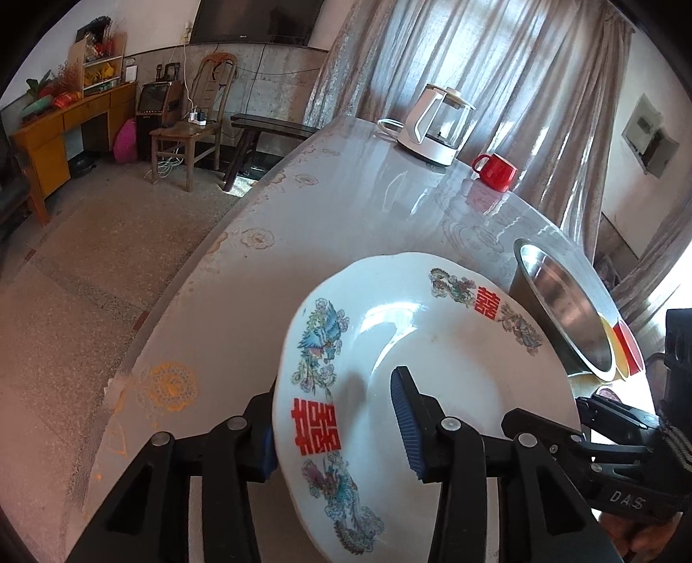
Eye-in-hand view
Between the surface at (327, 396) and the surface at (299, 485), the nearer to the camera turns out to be the surface at (299, 485).
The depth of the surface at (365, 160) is 355 mm.
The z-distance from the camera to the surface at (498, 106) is 1111 mm.
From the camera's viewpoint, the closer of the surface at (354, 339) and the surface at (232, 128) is the surface at (354, 339).
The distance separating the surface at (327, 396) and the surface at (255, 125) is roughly 1748 mm.
